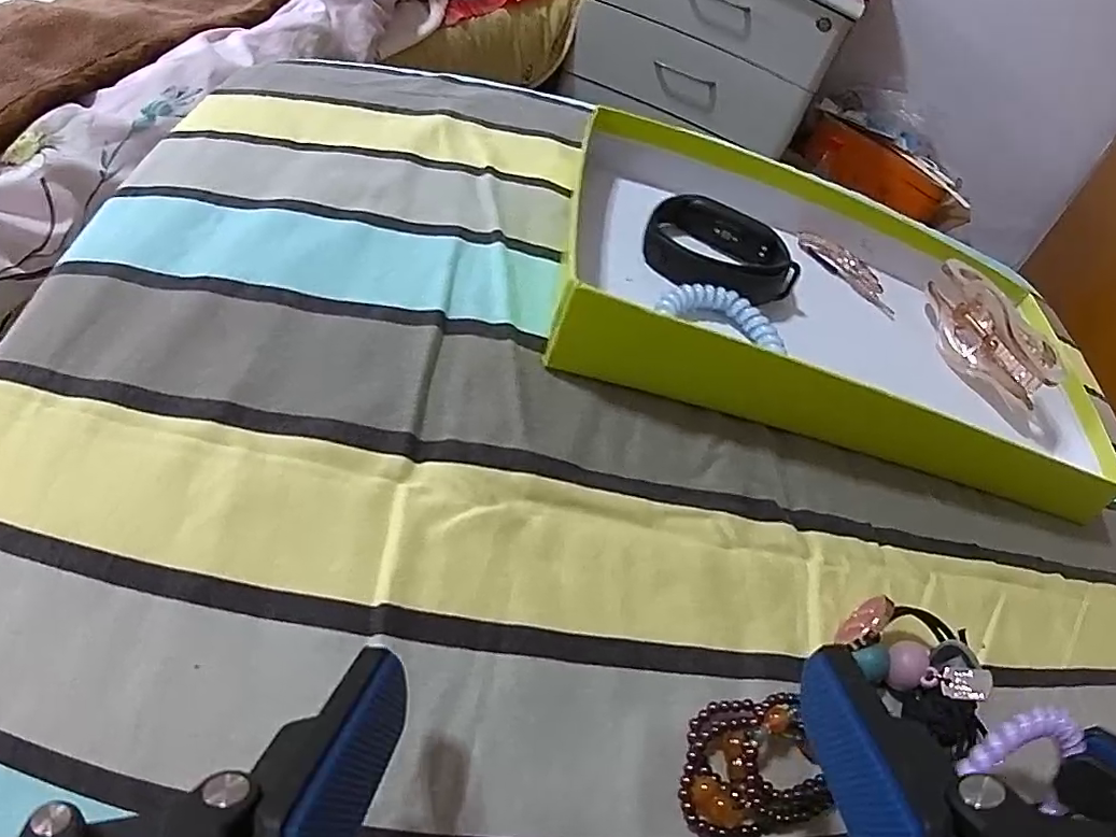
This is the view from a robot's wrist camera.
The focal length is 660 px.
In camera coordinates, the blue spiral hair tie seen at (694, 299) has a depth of 240 millimetres.
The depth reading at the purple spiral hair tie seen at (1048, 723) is 148 millimetres.
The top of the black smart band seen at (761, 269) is 21 millimetres above the table.
